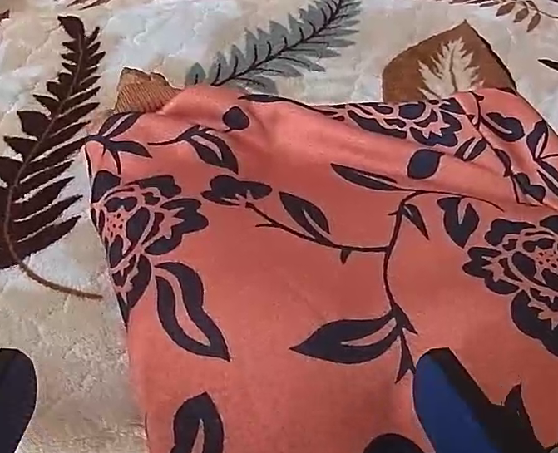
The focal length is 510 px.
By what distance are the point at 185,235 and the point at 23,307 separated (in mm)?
89

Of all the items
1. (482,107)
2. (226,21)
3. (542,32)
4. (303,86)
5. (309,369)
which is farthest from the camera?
(542,32)

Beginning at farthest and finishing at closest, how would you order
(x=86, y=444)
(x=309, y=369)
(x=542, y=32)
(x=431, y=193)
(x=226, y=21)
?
(x=542, y=32)
(x=226, y=21)
(x=431, y=193)
(x=86, y=444)
(x=309, y=369)

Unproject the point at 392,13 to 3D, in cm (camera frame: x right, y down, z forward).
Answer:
(10.1, -18.2, 40.7)

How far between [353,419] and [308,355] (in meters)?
0.02

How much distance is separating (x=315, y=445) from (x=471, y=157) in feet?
0.54

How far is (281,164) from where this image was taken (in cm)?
21.5

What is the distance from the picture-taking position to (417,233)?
0.18 metres

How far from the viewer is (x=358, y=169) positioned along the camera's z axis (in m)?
0.22

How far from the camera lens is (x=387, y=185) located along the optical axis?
20.9 cm

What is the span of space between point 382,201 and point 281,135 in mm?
59

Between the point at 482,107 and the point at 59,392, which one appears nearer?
the point at 59,392

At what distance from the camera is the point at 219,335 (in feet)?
0.45

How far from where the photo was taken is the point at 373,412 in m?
0.13

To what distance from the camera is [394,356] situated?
139 mm

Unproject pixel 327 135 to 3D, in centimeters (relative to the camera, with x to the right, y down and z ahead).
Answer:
(2.2, -4.1, 23.0)

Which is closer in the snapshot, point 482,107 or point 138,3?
point 482,107

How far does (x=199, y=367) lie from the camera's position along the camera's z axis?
131 millimetres

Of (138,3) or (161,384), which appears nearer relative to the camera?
(161,384)

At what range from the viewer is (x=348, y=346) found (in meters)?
0.14

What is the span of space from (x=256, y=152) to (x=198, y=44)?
0.16m

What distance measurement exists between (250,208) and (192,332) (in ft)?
0.18

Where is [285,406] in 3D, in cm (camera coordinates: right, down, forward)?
(0.2, 4.6, 12.5)
